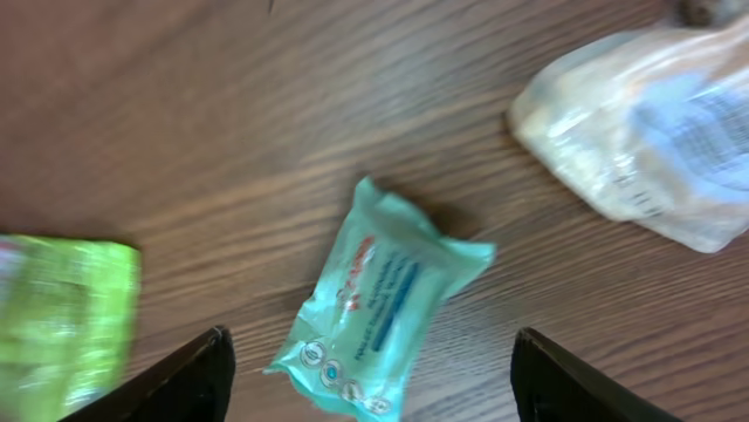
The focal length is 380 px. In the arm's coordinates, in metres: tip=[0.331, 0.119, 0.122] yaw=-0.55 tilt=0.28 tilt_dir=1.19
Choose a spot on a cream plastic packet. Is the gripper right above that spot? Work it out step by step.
Cream plastic packet: pixel (630, 115)
Where the gripper would land: (381, 247)
Error right in the picture ≈ 0.107 m
Error up in the picture ≈ 0.065 m
Picture right, in the arm's axes = (cos(yaw), sin(yaw)) = (cos(-0.55), sin(-0.55)) = (0.853, -0.523)
Picture up, in the arm's axes = (-sin(yaw), cos(yaw)) = (0.523, 0.853)
Move = error right × picture right + error up × picture up = 0.107 × (0.853, -0.523) + 0.065 × (0.523, 0.853) = (0.125, -0.001) m
Goal = tip + move = (0.331, 0.119) + (0.125, -0.001) = (0.456, 0.118) m
Length of the move = √(0.125² + (-0.001)²) = 0.125 m
Lined up (within 0.02 m)? 0.125 ≥ 0.02, so no
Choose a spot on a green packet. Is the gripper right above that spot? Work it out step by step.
Green packet: pixel (399, 267)
Where the gripper would land: (381, 247)
Error right in the picture ≈ 0.009 m
Error up in the picture ≈ -0.009 m
Picture right, in the arm's axes = (cos(yaw), sin(yaw)) = (cos(-0.55), sin(-0.55)) = (0.853, -0.523)
Picture up, in the arm's axes = (-sin(yaw), cos(yaw)) = (0.523, 0.853)
Move = error right × picture right + error up × picture up = 0.009 × (0.853, -0.523) + (-0.009) × (0.523, 0.853) = (0.003, -0.012) m
Goal = tip + move = (0.331, 0.119) + (0.003, -0.012) = (0.334, 0.107) m
Length of the move = √(0.003² + (-0.012)²) = 0.012 m
Lined up (within 0.02 m)? 0.012 < 0.02, so yes
